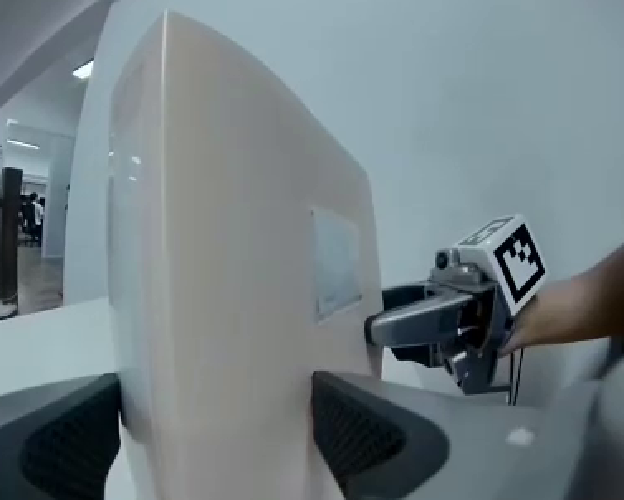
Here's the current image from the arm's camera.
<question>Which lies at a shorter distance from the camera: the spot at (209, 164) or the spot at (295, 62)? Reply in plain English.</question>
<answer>Closer: the spot at (209, 164)</answer>
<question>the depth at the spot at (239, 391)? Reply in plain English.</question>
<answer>It's about 66 mm away.</answer>
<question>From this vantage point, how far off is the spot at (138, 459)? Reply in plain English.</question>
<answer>Depth: 53 mm.</answer>
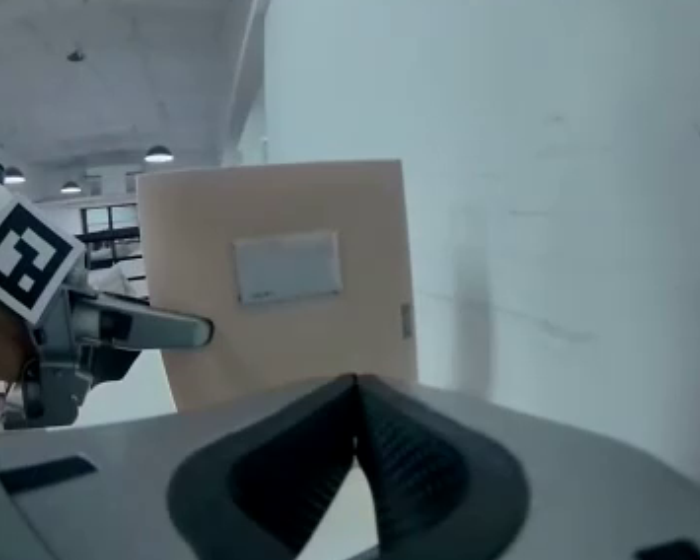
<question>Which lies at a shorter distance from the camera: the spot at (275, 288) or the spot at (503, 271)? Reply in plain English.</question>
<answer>Closer: the spot at (275, 288)</answer>
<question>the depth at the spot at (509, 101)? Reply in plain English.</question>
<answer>It's about 254 mm away.</answer>
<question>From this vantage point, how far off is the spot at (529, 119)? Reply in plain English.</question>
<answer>Depth: 240 mm.</answer>
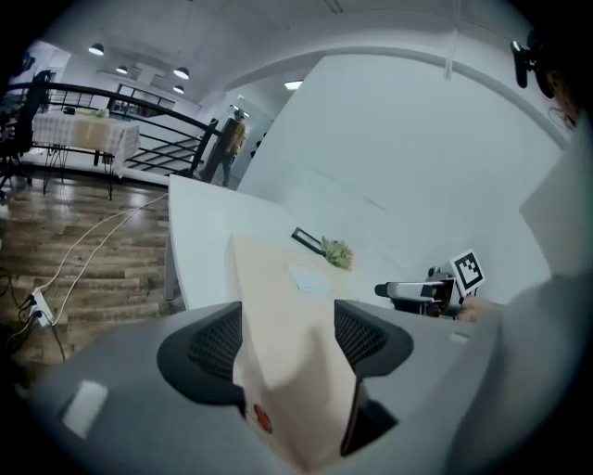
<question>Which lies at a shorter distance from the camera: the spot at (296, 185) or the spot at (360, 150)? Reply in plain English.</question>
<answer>Closer: the spot at (360, 150)</answer>
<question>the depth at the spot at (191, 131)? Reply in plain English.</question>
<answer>It's about 1952 mm away.</answer>
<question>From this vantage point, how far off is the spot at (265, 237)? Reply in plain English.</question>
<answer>Depth: 426 mm.</answer>
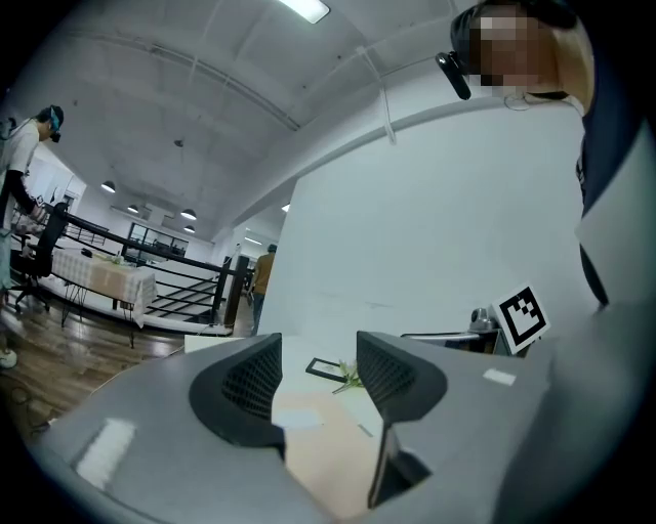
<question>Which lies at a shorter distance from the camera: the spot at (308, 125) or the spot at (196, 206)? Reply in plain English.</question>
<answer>Closer: the spot at (308, 125)</answer>
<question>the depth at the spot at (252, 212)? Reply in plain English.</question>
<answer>It's about 2833 mm away.</answer>
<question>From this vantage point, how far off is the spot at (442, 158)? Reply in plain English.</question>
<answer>Depth: 578 mm.</answer>
